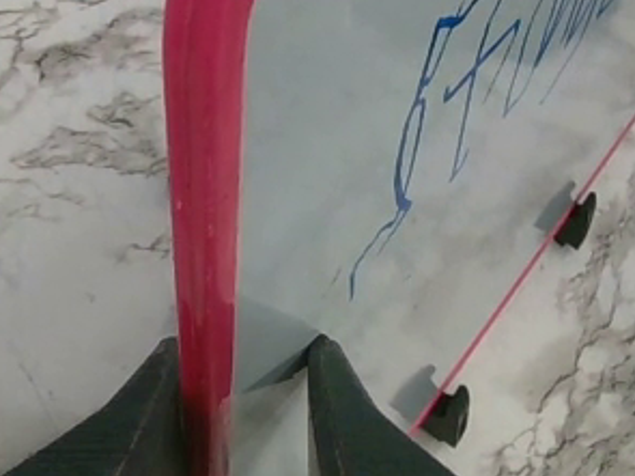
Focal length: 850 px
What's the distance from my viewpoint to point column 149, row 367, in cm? Depth: 13cm.
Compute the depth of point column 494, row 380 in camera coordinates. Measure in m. 0.41m or so.
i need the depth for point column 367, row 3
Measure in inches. 4in or so.
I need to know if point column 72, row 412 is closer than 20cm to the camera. no
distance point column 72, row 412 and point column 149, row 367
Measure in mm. The distance is about 207mm.
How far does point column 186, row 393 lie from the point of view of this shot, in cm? About 12cm.
